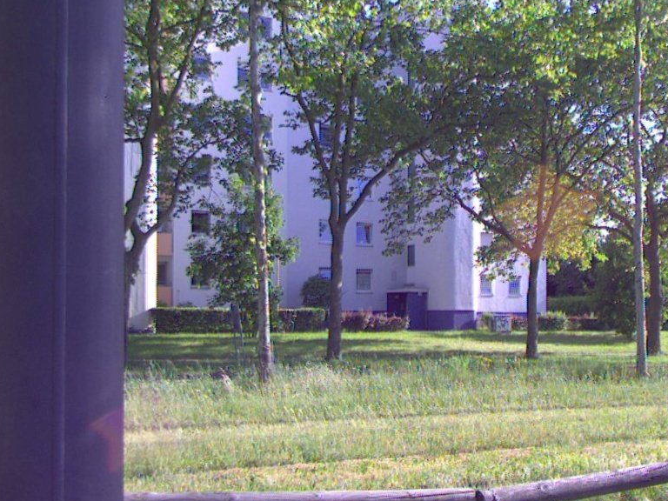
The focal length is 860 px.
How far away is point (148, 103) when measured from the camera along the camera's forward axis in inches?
858

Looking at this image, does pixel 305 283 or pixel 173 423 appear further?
pixel 305 283

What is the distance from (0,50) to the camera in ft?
6.13

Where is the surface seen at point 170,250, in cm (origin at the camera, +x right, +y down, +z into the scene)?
(-871, 3, 4669)

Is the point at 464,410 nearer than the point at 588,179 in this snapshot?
Yes

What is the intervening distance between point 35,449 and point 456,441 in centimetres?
411

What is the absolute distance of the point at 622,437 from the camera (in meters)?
8.85

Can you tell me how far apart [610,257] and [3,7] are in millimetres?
48808

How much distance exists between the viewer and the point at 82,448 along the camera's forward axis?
316 inches

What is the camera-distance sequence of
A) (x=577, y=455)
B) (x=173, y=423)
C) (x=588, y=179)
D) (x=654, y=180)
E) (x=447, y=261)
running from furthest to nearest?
(x=447, y=261), (x=654, y=180), (x=588, y=179), (x=173, y=423), (x=577, y=455)

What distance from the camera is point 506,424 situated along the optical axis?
9819 millimetres

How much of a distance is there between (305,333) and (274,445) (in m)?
28.0

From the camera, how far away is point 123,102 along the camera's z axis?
23594 mm

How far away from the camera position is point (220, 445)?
27.0 feet

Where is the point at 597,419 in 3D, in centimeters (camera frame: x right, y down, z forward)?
(313, 193, 988)

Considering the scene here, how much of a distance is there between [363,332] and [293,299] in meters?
12.7

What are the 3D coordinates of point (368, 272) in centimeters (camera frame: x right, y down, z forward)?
(222, 137, 5342)

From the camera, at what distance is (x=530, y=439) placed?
28.8ft

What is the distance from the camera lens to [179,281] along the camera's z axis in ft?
154

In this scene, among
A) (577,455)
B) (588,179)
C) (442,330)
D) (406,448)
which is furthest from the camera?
(442,330)

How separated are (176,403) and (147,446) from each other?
3.37m

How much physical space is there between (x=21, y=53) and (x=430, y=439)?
294 inches
